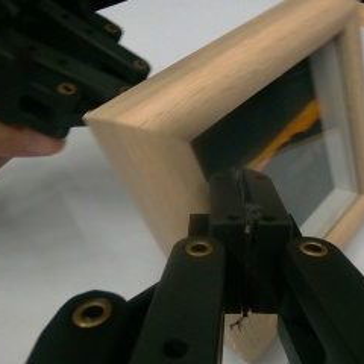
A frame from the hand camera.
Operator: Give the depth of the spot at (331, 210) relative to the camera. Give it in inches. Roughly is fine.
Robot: ~7 in.
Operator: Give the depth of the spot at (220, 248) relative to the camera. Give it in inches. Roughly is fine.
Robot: ~3 in.
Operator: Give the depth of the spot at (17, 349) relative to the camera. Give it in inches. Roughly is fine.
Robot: ~7 in.
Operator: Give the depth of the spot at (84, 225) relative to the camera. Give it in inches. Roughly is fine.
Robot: ~8 in.
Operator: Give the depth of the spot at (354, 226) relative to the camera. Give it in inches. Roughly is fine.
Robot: ~7 in.
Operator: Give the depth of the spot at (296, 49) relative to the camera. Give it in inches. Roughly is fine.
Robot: ~5 in.
